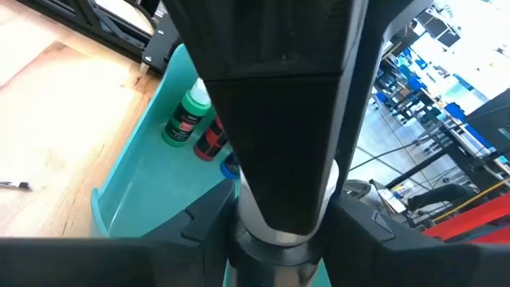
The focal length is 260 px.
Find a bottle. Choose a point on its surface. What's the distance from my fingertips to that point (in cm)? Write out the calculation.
Where the fingertips would meet: at (278, 189), depth ≈ 10.9 cm
Bottle: at (194, 107), depth ≈ 30.9 cm
Ahead = object depth − fingertip depth = 30.9 − 10.9 = 20.0 cm
Right of the fingertips ≈ -8.1 cm
Down from the fingertips ≈ -6.4 cm
Straight-line distance = √(ahead² + right² + down²) = √(20.0² + (-8.1)² + (-6.4)²) = 22.5 cm
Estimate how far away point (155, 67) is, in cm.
39.7
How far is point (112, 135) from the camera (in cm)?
30.1
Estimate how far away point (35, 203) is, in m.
0.21
